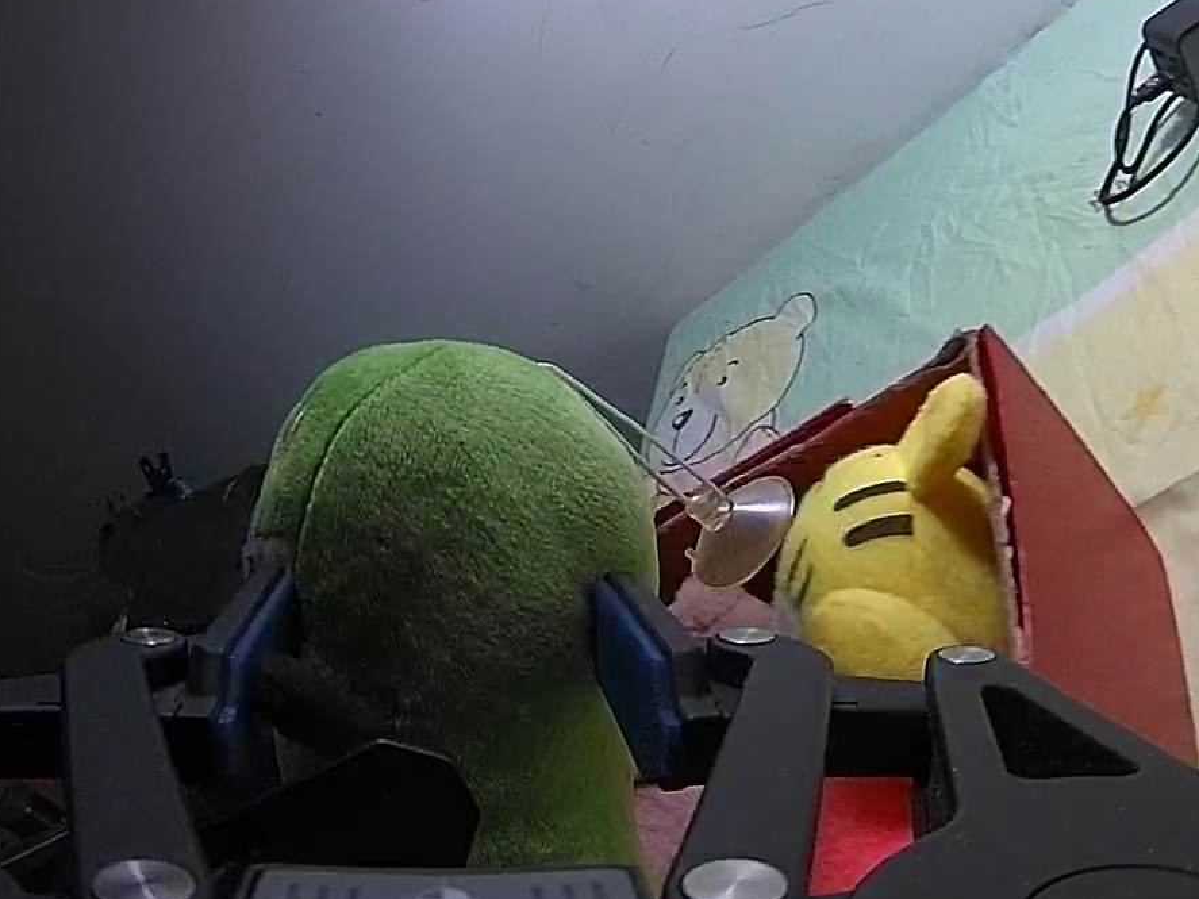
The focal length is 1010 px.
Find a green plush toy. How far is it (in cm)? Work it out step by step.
Pixel: (448, 503)
Endpoints: (455, 342), (455, 765)
Size in the image = 765 - 342 = 423 px
Real size ≈ 6.1 cm
Depth = focal length × real size / size in the image = 1010 × 6.1 / 423 = 14.6 cm
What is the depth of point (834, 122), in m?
0.675
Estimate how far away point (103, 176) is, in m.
0.915
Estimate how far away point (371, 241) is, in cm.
87.0
